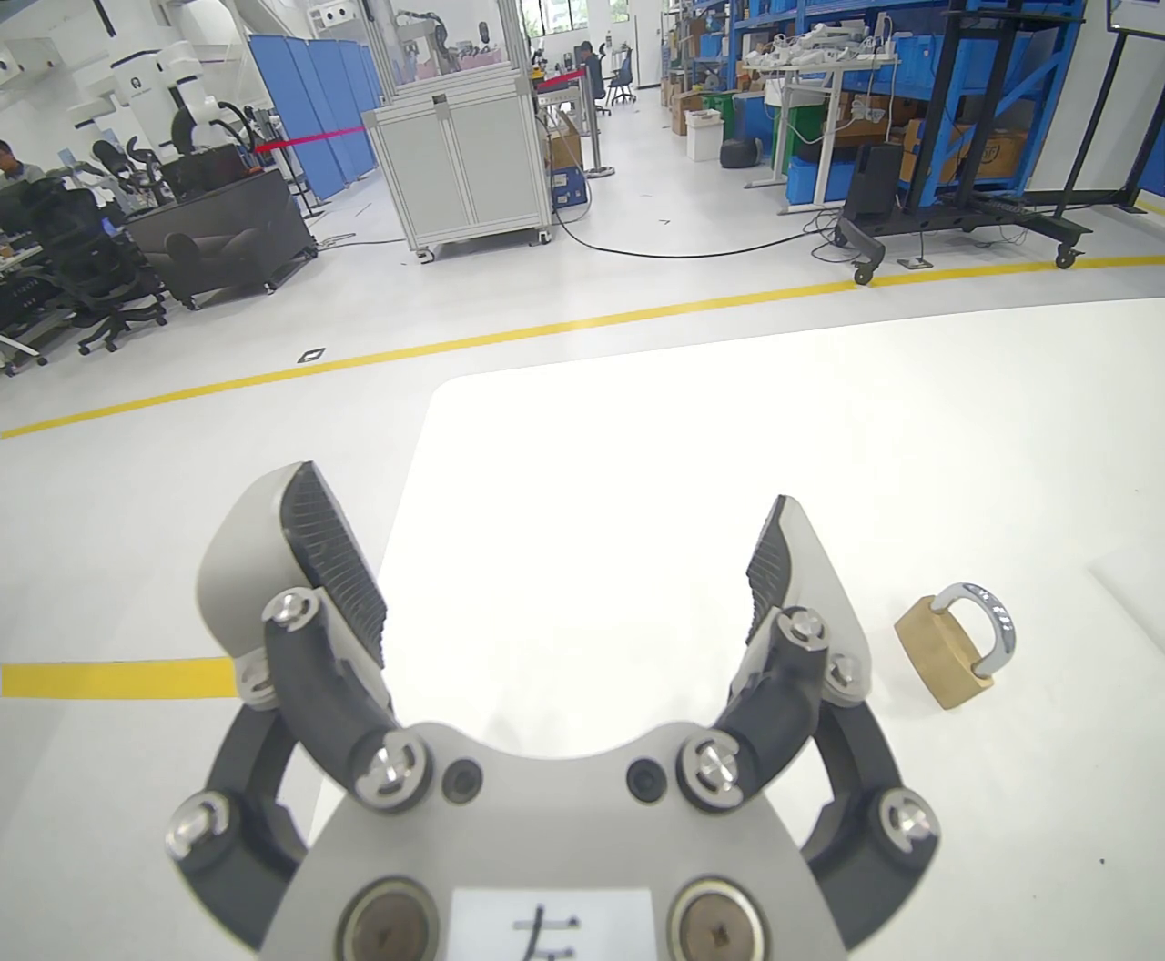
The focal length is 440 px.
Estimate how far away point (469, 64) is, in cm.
227.2
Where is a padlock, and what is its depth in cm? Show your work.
Pixel: (946, 651)
Endpoints: (934, 595), (990, 687)
Span in the image = sqrt((990 - 934)**2 + (687 - 595)**2) = 108 px
Physical span ~ 4.7 cm
Depth = focal length * physical span / span in the image = 440 * 4.7 / 108 = 19.1 cm
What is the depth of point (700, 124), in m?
3.631
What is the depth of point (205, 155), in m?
2.672
